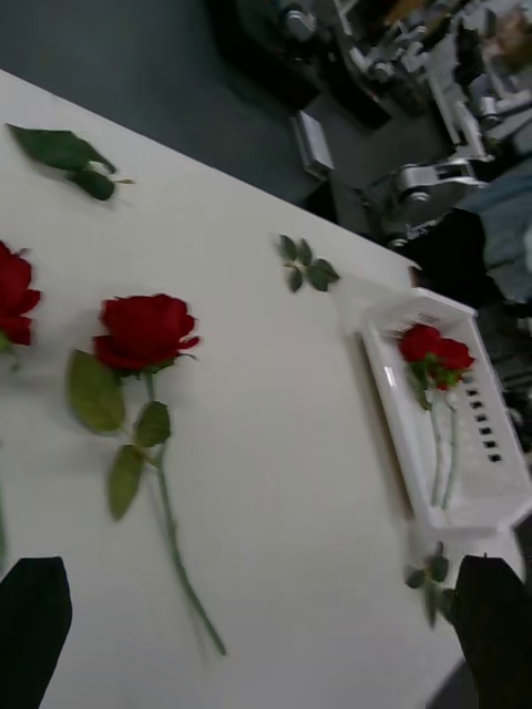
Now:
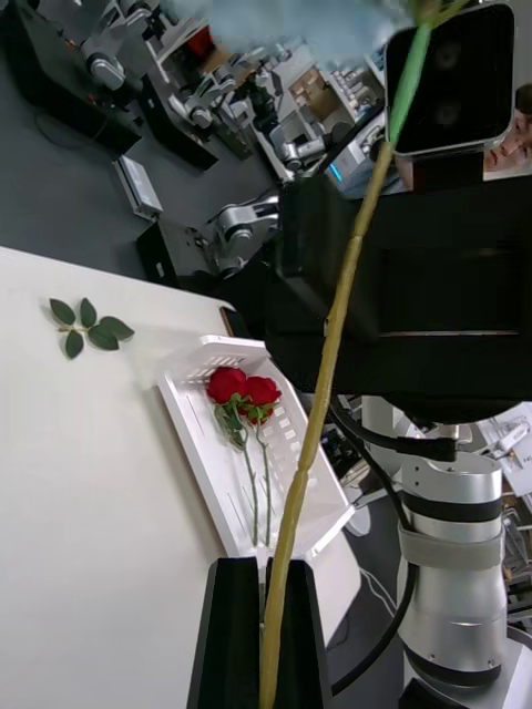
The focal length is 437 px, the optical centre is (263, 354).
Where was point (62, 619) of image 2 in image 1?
[285, 521]
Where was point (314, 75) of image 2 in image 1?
[515, 18]
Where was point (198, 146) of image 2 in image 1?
[374, 103]
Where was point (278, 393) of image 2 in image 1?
[471, 360]
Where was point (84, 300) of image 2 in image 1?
[302, 241]
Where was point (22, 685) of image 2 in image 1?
[259, 563]
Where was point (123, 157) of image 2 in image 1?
[301, 113]
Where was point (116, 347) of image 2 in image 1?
[326, 289]
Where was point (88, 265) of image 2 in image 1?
hidden
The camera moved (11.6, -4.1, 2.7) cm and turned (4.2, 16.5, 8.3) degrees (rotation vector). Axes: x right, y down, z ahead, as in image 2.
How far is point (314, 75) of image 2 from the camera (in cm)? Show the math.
Match in image 1: (515, 18)
Lens distortion: too large to triangulate
Depth by eye ~ 593.9 cm
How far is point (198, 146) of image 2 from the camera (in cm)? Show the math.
Match in image 1: (374, 103)
Lens distortion: small
With the camera's turn undone = (374, 103) rotated by (-4.2, -16.5, -8.3) degrees = (212, 144)
Disparity in x = 212 - 198 = 14 px
Pixels from centre = 212 - 263 = -51 px
Depth = (focal length * move right - pixels from centre * move ahead) / disparity = (437 * 11.6 - (-51) * 2.7) / 14 = (5069.2 - (-137.7)) / 14 = 5206.9 / 14 = 371.9 cm
